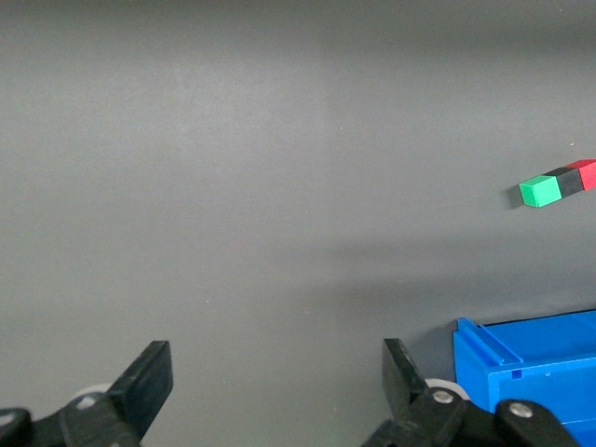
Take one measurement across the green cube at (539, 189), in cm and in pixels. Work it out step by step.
True size ≈ 4.2 cm
Edge pixels: (535, 177), (545, 205)
Size in the image = √((545 - 535)² + (205 - 177)²) = 30 px
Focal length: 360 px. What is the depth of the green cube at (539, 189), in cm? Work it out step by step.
Distance from the camera = focal length × true size / size in the image = 360 × 4.2 / 30 = 50.4 cm
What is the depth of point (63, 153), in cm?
53.1
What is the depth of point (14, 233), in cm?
55.2
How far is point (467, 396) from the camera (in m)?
0.548
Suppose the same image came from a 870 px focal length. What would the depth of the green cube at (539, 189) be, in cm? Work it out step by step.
Distance from the camera = focal length × true size / size in the image = 870 × 4.2 / 30 = 121.8 cm
